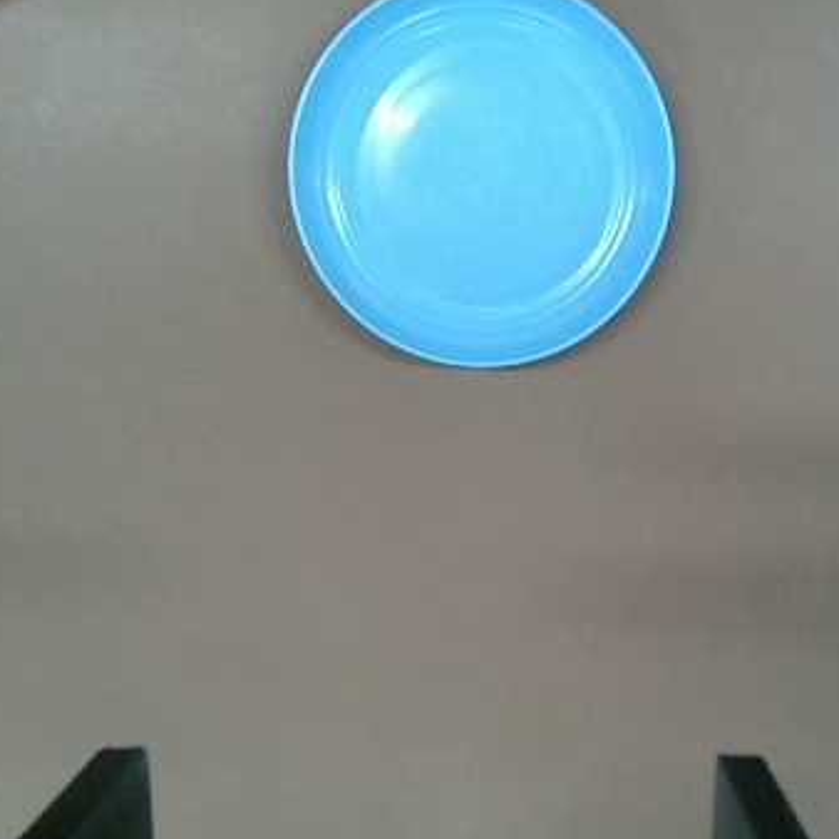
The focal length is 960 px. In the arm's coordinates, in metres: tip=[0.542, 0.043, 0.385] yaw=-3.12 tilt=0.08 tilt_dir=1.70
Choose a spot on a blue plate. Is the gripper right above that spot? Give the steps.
Blue plate: pixel (485, 150)
Spot straight below the gripper: (473, 402)
Gap right in the image ≈ 0.009 m
Gap up in the image ≈ 0.136 m
Image right, in the arm's axes = (cos(yaw), sin(yaw)) = (cos(-3.12), sin(-3.12)) = (-1.000, -0.022)
Image up, in the arm's axes = (-sin(yaw), cos(yaw)) = (0.022, -1.000)
Move = gap right × image right + gap up × image up = 0.009 × (-1.000, -0.022) + 0.136 × (0.022, -1.000) = (-0.006, -0.136) m
Goal = tip + move = (0.542, 0.043) + (-0.006, -0.136) = (0.536, -0.093) m
Distance to move = √((-0.006)² + (-0.136)²) = 0.136 m
Lined up (within 0.02 m)? 0.136 ≥ 0.02, so no
